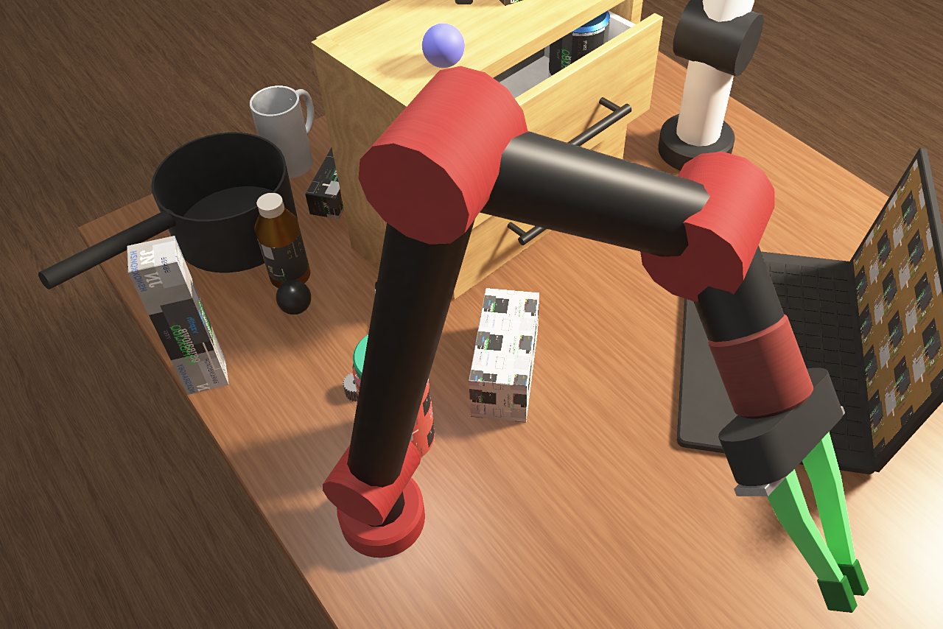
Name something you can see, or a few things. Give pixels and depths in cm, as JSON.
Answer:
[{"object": "mug", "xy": [285, 124], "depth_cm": 119.2}, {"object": "box", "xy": [177, 313], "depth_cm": 92.3}]

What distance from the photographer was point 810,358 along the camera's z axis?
101.3cm

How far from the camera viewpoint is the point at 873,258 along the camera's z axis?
1033 millimetres

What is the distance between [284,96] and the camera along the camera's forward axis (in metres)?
1.227

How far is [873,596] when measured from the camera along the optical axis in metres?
0.847

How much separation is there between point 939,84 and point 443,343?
99.33 inches

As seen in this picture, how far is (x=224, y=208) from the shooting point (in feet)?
4.001

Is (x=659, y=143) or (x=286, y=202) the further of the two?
(x=659, y=143)

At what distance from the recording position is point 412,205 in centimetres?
46.7

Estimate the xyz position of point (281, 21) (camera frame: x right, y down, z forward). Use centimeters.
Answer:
(-69.9, -107.5, 325.1)

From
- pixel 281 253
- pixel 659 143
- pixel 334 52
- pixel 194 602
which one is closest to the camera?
pixel 334 52

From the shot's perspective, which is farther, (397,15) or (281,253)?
(281,253)

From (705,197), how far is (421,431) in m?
0.469

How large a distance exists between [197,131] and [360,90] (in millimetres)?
2124

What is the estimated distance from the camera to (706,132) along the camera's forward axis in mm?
1205

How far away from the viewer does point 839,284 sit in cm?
108.3

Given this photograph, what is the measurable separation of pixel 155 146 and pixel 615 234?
2582 mm

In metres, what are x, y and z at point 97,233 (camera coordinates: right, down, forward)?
(-0.508, -0.111, 1.203)
